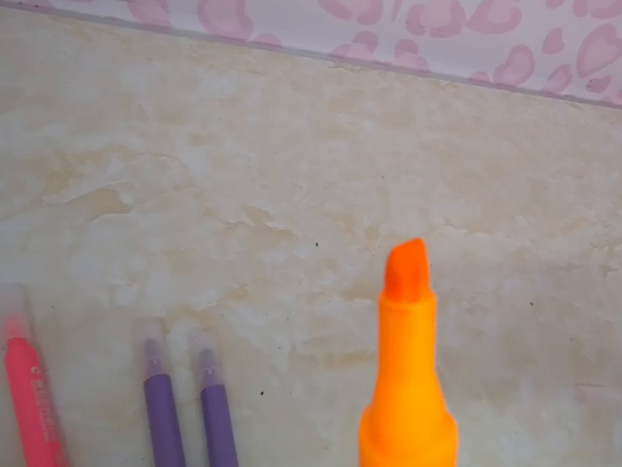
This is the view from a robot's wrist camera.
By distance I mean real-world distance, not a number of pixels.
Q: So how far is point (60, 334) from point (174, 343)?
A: Straight line: 0.066m.
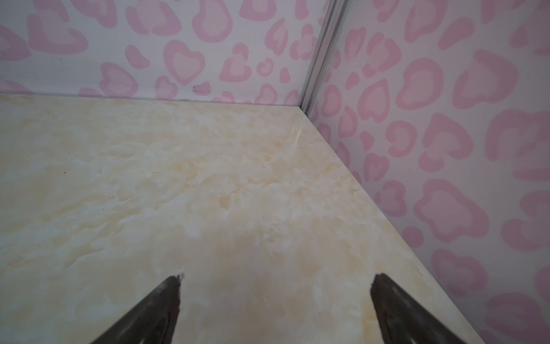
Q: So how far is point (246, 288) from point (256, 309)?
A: Straight line: 0.020m.
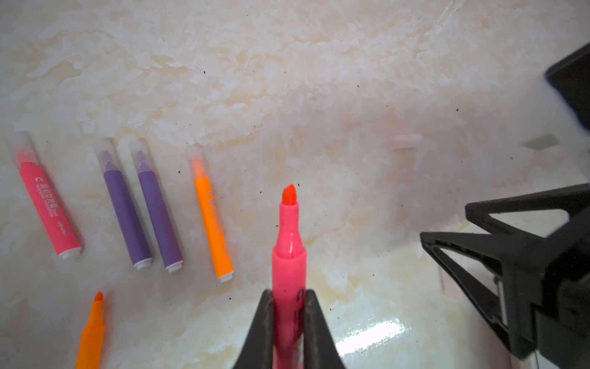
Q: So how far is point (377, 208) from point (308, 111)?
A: Straight line: 0.136m.
